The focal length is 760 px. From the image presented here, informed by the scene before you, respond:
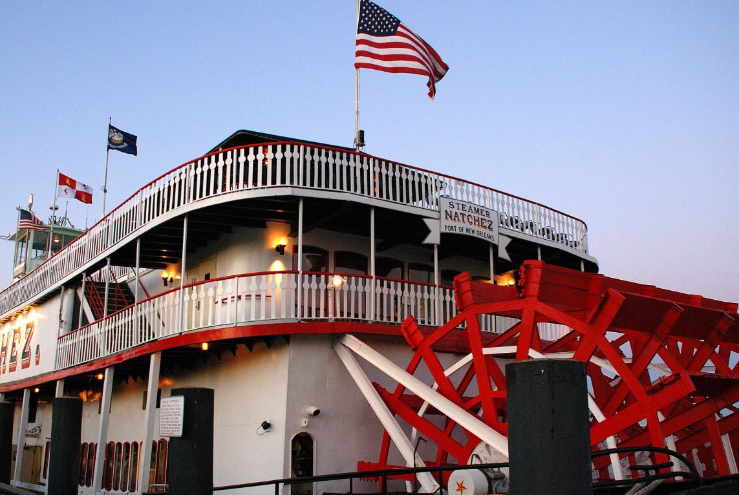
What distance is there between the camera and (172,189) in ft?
34.9

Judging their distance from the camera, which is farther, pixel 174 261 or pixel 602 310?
pixel 174 261

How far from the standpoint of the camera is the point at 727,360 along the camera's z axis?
10.7 meters

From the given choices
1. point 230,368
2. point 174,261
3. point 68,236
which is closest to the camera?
point 230,368

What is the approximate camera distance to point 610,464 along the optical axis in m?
9.14

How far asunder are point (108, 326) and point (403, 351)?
478 cm

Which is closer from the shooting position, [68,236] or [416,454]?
[416,454]

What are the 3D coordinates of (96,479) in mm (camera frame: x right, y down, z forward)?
(-3927, 3347, 10667)

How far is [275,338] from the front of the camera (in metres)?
9.53

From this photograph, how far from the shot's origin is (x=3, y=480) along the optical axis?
8.18 m

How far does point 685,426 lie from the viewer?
8.48 meters

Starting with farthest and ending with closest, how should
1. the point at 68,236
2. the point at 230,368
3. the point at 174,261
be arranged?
the point at 68,236 > the point at 174,261 > the point at 230,368

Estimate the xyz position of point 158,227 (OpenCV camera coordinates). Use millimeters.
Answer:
(-3051, -296, 10880)

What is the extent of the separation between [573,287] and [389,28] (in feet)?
17.8

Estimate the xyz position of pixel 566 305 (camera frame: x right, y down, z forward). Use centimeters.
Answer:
(225, 67, 885)

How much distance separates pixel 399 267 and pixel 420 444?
2.89m

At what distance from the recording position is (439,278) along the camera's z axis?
35.9 ft

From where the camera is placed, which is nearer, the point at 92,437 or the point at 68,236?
the point at 92,437

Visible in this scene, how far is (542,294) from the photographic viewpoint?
8590 mm

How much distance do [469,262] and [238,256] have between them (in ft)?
13.5

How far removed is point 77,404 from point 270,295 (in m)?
4.47

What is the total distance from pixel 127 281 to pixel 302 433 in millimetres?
7904

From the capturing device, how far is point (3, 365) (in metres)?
18.1
